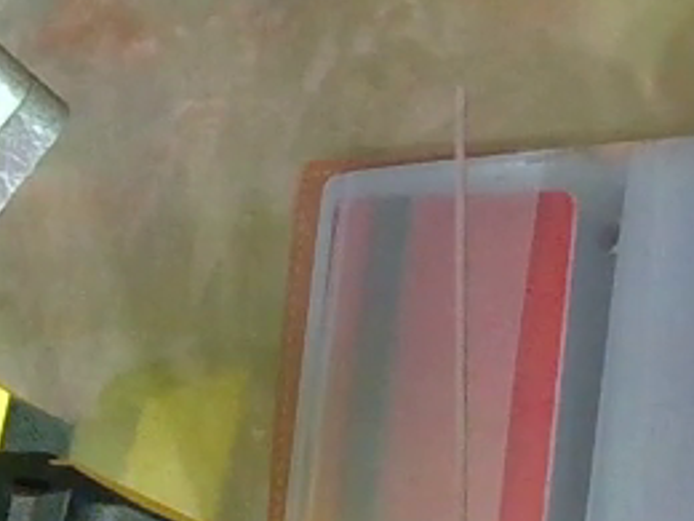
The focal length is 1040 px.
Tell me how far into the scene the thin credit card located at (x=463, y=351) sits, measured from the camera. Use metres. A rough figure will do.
0.17 m or so.

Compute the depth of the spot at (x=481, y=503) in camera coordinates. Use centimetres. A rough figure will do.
Estimated at 17 cm.

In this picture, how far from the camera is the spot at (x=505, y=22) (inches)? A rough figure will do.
It's roughly 8 in from the lens.

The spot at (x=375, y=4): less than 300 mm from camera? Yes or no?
yes

